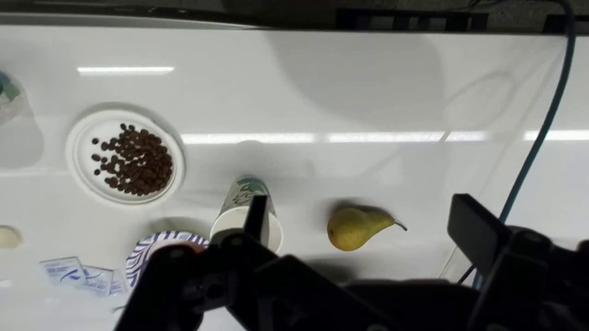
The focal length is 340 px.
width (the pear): 5.7 centimeters
